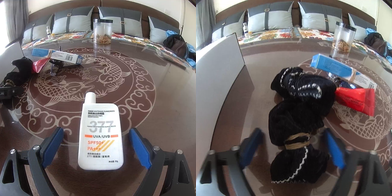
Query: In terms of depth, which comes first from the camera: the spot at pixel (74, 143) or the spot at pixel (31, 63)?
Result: the spot at pixel (74, 143)
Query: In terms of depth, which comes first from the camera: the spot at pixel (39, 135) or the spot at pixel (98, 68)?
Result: the spot at pixel (39, 135)
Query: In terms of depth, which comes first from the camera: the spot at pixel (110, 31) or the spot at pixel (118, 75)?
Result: the spot at pixel (118, 75)
